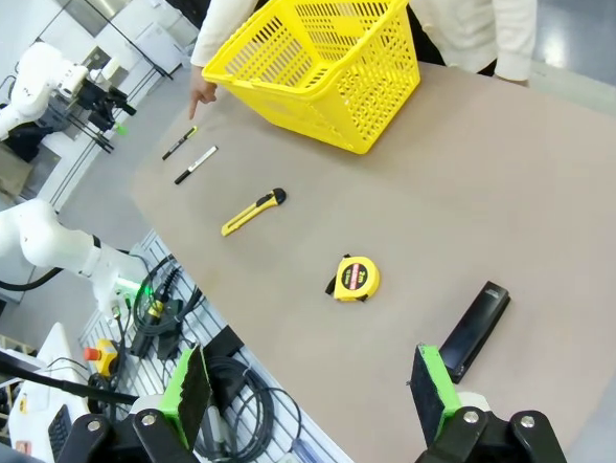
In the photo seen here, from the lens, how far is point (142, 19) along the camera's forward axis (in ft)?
11.893

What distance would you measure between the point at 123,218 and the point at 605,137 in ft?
10.426

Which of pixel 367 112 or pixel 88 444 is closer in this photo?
pixel 88 444

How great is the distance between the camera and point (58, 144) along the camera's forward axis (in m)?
3.671

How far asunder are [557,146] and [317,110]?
34.9 cm

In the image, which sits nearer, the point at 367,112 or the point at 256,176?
the point at 367,112

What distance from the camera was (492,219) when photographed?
460mm

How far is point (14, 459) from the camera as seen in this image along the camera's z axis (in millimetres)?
696

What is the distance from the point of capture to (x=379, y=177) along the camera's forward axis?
0.586 metres

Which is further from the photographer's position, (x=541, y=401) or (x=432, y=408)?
(x=541, y=401)

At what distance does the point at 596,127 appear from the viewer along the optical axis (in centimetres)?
42.3

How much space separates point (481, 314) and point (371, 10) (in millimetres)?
508

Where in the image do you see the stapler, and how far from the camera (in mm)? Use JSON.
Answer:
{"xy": [473, 330], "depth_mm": 371}

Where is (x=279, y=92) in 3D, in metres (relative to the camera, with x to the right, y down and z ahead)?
(-0.039, -0.192, 0.502)

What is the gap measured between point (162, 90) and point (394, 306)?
416.8 centimetres

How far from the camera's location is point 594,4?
1.509 m

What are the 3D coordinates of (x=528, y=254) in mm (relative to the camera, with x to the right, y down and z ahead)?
(272, 27, 414)

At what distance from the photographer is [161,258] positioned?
1.024 m
